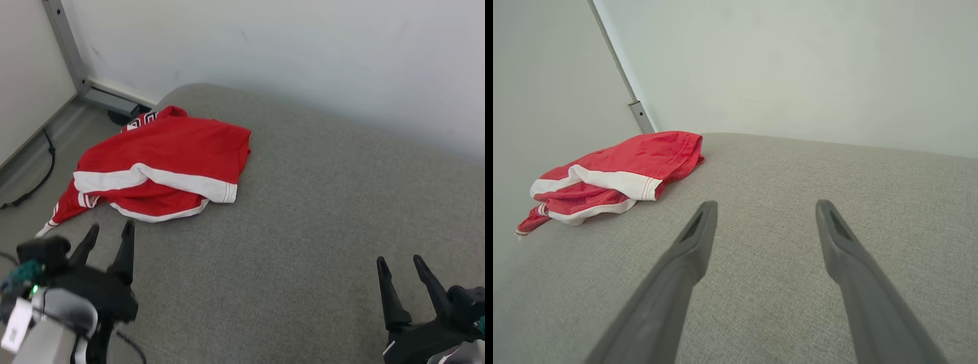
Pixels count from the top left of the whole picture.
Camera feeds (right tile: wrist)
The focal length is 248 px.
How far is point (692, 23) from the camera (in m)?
0.61
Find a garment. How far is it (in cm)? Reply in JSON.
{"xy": [612, 178], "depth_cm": 33.0}
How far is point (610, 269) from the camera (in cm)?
25.1
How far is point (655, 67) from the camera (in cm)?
78.1
